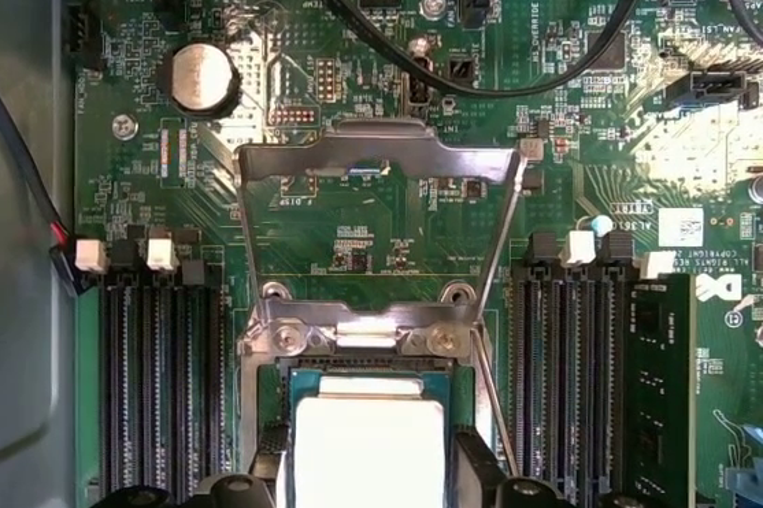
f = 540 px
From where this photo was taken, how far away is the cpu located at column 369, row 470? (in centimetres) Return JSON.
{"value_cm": 15.1}
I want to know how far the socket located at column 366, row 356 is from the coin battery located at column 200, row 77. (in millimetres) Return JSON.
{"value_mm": 97}
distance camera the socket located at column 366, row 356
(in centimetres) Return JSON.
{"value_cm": 15.9}
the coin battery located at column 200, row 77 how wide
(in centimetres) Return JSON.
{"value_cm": 2.4}
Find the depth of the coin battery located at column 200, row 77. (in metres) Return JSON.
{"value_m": 0.162}
